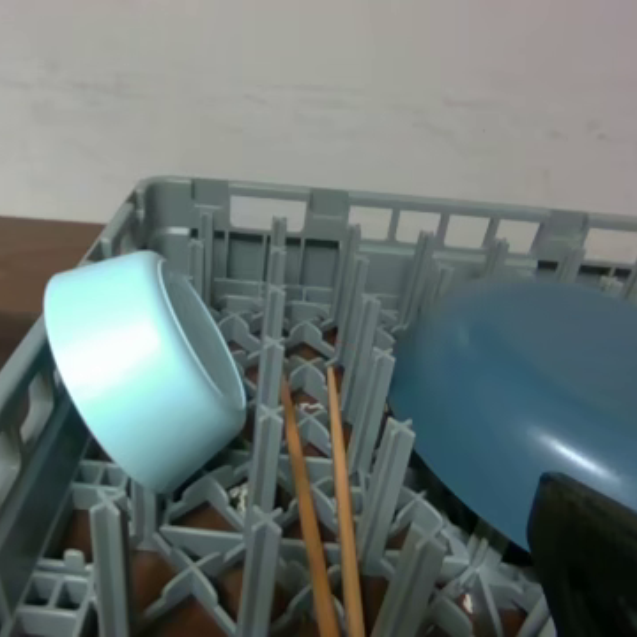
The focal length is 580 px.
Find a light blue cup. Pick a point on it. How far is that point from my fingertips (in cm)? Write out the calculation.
Where the fingertips would meet: pixel (235, 526), depth ≈ 9.5 cm
Light blue cup: pixel (142, 354), depth ≈ 23.1 cm
Ahead = object depth - fingertip depth = 23.1 - 9.5 = 13.6 cm
Right of the fingertips ≈ -3.8 cm
Down from the fingertips ≈ -1.9 cm
Total distance = √(ahead² + right² + down²) = √(13.6² + (-3.8)² + (-1.9)²) = 14.2 cm
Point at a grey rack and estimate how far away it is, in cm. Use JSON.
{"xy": [303, 266], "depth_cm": 48.1}
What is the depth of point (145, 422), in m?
0.229
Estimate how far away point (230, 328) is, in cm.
42.7
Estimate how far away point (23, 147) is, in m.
0.589
